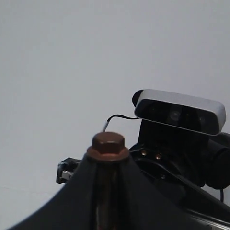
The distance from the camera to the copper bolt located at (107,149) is 0.105 m.
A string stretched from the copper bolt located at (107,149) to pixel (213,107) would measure 0.143 m.
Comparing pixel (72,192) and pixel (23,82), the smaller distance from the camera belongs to pixel (72,192).
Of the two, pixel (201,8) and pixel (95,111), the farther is pixel (95,111).
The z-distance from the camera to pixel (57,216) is 0.067 m.
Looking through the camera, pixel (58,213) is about 0.068 m away.
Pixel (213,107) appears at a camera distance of 0.214 m.
